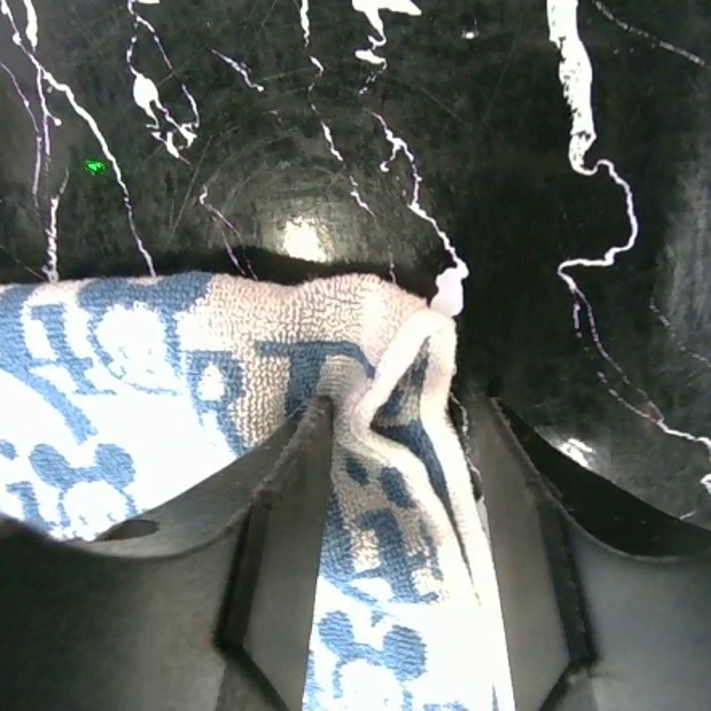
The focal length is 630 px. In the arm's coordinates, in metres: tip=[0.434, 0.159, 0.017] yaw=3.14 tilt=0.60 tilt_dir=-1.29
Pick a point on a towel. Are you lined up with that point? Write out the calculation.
Towel: pixel (63, 406)
Spot straight below the gripper: (404, 413)
Gap right in the image ≈ -0.089 m
Gap up in the image ≈ -0.003 m
Image right, in the arm's axes = (cos(yaw), sin(yaw)) = (cos(3.14), sin(3.14)) = (-1.000, 0.002)
Image up, in the arm's axes = (-sin(yaw), cos(yaw)) = (-0.002, -1.000)
Move = gap right × image right + gap up × image up = -0.089 × (-1.000, 0.002) + (-0.003) × (-0.002, -1.000) = (0.089, 0.003) m
Goal = tip + move = (0.434, 0.159) + (0.089, 0.003) = (0.523, 0.162) m
Distance to move = √(0.089² + 0.003²) = 0.089 m
Lined up (within 0.02 m)? 0.089 ≥ 0.02, so no
